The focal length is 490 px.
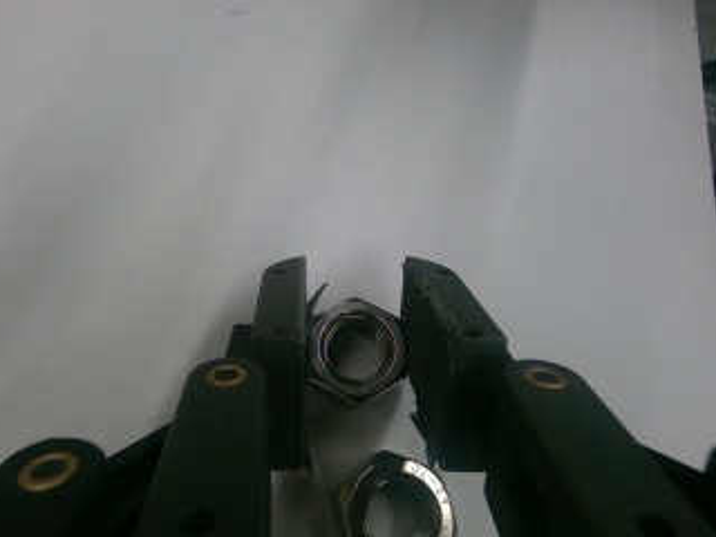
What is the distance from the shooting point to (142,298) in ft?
0.354

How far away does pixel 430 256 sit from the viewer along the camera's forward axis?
5.15 inches

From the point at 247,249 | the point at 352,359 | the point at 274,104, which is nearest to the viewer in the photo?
the point at 352,359

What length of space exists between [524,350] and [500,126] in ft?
0.236

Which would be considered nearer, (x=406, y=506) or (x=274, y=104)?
(x=406, y=506)

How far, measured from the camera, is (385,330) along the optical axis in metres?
0.092

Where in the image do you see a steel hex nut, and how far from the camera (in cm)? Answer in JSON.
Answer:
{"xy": [354, 354], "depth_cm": 9.4}

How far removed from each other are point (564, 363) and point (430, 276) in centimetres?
5.6

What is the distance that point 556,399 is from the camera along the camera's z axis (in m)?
0.067

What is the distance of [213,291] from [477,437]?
0.067 m

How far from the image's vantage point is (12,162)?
0.114 m

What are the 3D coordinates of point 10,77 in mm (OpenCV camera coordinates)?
(-95, -52, 123)

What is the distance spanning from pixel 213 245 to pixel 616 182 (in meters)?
0.124

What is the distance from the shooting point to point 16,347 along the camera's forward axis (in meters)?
0.097

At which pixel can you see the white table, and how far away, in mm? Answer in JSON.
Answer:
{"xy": [63, 168], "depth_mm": 116}

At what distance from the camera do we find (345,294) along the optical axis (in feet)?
0.396

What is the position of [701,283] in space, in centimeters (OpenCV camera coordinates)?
(9.8, 0.4, 14.8)

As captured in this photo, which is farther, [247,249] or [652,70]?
[652,70]

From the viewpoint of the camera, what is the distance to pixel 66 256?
0.108 metres
